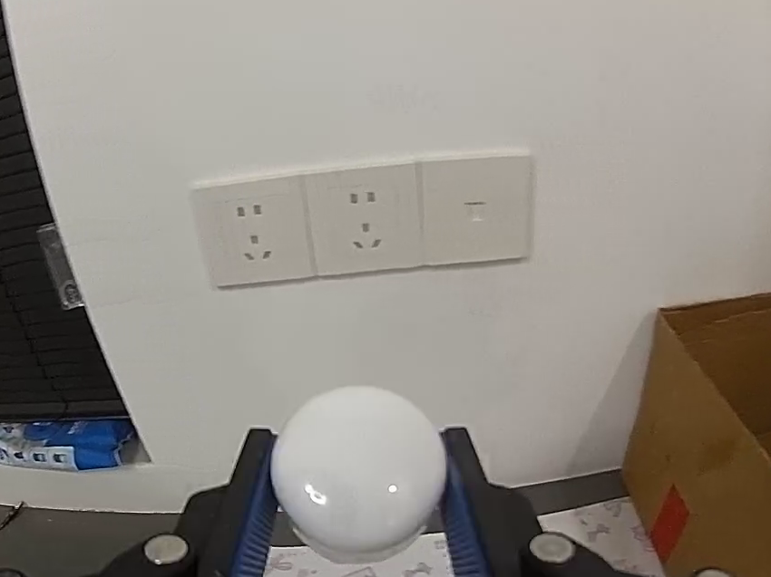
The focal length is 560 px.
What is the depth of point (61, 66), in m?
0.341
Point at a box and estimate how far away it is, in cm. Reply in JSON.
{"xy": [735, 478], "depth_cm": 32.2}
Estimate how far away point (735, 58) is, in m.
0.341
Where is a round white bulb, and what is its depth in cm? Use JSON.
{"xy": [356, 466], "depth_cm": 9.9}
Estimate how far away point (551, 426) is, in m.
0.523
